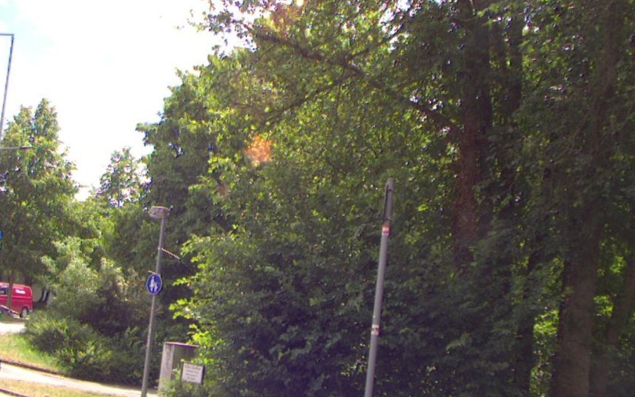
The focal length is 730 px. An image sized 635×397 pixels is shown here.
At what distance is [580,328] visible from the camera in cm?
966

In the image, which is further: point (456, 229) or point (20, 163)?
point (20, 163)

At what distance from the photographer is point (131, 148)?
3689 cm

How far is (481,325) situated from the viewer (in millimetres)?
8990

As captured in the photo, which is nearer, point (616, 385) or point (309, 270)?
point (309, 270)

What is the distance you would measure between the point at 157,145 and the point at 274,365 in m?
19.7

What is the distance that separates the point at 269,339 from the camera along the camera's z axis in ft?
30.0

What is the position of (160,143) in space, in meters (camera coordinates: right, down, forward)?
(-5.40, -1.86, 25.18)

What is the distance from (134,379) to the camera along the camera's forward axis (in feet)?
65.8

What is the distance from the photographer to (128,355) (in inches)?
797

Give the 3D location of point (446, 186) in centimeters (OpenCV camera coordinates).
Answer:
(179, -13, 1109)

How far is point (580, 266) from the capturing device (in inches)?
365

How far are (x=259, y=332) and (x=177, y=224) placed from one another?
15602mm

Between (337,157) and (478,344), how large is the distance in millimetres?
5789

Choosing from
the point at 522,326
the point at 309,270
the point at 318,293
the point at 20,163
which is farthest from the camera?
the point at 20,163

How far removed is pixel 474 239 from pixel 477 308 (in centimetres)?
158

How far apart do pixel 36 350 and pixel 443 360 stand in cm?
1407

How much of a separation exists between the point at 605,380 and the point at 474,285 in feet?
8.91

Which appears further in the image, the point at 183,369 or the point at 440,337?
the point at 183,369

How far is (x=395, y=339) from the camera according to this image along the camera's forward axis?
8551 mm

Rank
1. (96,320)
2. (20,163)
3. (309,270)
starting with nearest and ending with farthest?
1. (309,270)
2. (96,320)
3. (20,163)

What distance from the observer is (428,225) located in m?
9.94

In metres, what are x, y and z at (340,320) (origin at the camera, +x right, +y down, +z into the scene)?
(0.26, 1.37, 8.71)
